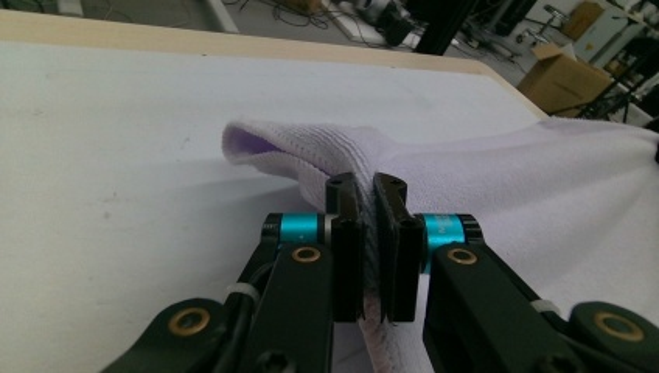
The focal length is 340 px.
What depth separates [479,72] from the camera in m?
0.527

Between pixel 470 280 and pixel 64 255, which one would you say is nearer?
pixel 470 280

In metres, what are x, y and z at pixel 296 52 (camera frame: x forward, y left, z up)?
(0.319, 0.032, 0.127)

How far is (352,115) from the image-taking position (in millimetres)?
272

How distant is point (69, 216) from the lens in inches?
5.54

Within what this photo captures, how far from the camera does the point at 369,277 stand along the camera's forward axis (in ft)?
0.297

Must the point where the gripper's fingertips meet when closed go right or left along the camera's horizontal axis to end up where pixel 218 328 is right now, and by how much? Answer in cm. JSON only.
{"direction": "left", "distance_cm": 2.7}

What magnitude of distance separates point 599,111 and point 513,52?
3.591ft

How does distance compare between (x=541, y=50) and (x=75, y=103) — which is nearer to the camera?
(x=75, y=103)

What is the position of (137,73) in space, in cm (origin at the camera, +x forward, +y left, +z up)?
(21.6, 12.4, 7.3)

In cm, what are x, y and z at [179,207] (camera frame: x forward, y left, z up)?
(16.2, 7.3, -1.0)

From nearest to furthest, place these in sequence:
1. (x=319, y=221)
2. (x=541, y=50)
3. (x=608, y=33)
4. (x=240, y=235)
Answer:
(x=319, y=221) → (x=240, y=235) → (x=541, y=50) → (x=608, y=33)

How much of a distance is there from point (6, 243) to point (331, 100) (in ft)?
0.705

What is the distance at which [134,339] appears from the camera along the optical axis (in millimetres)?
121

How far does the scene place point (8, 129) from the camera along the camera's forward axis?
0.517 ft

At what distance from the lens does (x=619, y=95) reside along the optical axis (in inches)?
90.96

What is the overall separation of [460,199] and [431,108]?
187 millimetres

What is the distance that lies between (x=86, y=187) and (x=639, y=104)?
3487mm

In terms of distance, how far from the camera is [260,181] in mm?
192

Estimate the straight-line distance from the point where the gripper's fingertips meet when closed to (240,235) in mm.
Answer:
75

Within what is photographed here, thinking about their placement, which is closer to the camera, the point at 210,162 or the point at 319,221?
the point at 319,221

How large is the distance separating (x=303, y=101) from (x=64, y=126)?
0.494 ft

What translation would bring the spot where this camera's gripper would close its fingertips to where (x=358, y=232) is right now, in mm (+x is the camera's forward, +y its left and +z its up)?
(-35, 3, -3)

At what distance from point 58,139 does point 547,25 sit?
4.501 meters

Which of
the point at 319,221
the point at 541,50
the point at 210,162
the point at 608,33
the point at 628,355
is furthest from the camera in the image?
the point at 608,33

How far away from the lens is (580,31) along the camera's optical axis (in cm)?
334.2

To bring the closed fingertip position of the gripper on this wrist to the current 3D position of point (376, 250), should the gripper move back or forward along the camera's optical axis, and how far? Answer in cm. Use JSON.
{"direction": "back", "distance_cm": 2.2}
